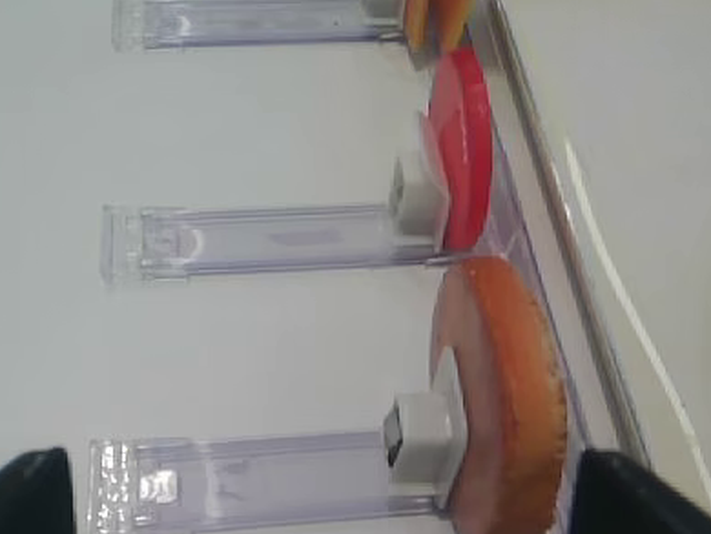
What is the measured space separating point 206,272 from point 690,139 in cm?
24.5

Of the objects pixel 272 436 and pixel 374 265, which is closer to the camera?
pixel 272 436

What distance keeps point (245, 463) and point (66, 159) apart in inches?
6.96

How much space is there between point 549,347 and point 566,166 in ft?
0.647

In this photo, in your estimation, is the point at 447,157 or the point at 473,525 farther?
the point at 447,157

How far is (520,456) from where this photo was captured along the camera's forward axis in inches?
9.75

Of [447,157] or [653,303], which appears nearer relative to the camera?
[447,157]

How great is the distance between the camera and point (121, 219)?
1.299 feet

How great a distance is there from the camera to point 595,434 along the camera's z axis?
0.351 metres

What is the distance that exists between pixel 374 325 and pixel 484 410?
11.4cm

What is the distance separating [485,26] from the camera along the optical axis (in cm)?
48.5

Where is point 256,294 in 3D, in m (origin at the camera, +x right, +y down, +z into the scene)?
(-0.042, 0.012, 0.378)

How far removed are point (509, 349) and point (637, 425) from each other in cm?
11.6

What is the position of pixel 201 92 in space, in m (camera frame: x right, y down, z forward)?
(-0.078, -0.088, 0.449)

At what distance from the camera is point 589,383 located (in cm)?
36.3

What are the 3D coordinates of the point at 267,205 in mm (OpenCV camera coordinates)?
(-41, -28, 408)

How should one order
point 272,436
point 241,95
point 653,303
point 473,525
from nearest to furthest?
point 473,525, point 272,436, point 653,303, point 241,95

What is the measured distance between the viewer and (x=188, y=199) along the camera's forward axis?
40.6cm

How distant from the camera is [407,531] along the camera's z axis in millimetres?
322

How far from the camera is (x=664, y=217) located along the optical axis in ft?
1.373

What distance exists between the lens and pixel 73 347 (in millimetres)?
355

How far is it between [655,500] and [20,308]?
1.030 ft

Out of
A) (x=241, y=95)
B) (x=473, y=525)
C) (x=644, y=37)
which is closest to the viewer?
(x=473, y=525)
